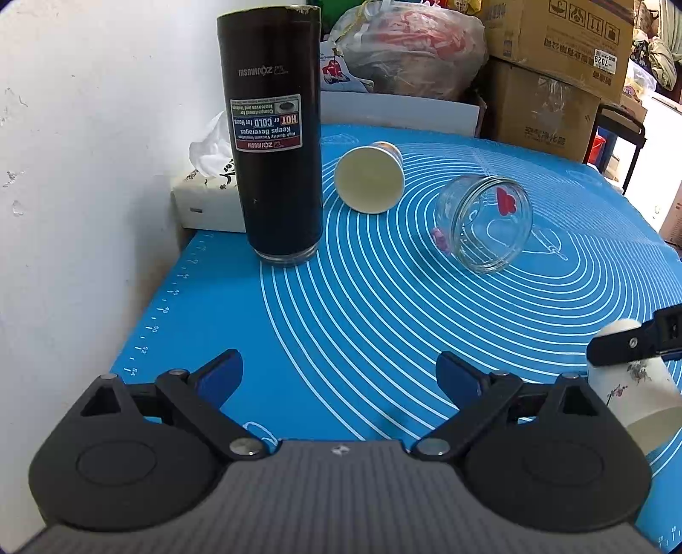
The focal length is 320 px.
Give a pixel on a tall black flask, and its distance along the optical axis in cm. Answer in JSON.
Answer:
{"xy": [272, 140], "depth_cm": 18.1}

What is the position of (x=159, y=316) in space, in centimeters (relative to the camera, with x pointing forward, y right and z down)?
(21.6, -14.1, 3.0)

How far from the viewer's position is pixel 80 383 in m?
0.161

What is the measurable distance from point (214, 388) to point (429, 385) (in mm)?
127

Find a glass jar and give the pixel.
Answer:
[486, 221]

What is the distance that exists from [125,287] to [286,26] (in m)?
0.224

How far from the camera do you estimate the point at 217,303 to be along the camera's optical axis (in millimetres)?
227

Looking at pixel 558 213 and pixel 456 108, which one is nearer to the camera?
pixel 558 213

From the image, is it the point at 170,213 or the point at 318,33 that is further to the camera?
the point at 170,213

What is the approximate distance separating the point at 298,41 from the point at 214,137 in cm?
13.7

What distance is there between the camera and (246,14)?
12.6cm

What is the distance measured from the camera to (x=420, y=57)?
50.8cm

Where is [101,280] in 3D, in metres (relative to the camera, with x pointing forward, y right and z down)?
(0.188, -0.180, 0.002)

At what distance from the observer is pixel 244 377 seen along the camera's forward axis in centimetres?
18.3

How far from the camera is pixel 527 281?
248 mm

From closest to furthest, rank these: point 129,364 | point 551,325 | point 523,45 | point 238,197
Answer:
point 129,364, point 551,325, point 238,197, point 523,45

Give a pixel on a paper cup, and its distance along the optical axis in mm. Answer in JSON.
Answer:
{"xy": [369, 178], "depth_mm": 296}

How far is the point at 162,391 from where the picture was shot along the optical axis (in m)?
0.077

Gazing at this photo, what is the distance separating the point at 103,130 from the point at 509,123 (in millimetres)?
709

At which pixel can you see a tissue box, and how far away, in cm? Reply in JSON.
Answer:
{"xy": [205, 200], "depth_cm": 27.1}

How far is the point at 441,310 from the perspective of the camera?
0.225m
